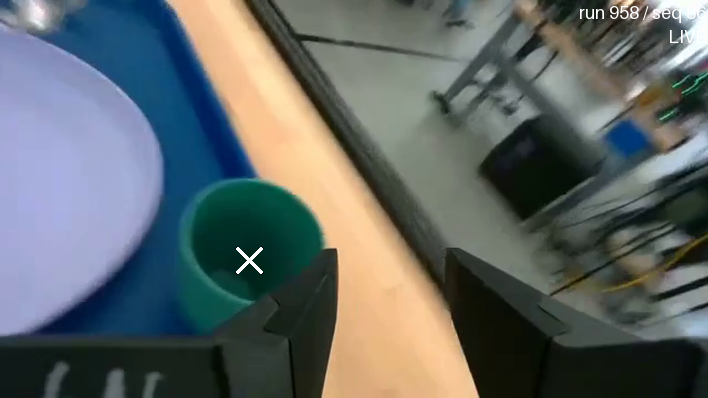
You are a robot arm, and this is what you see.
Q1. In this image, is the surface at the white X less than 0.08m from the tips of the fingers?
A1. No.

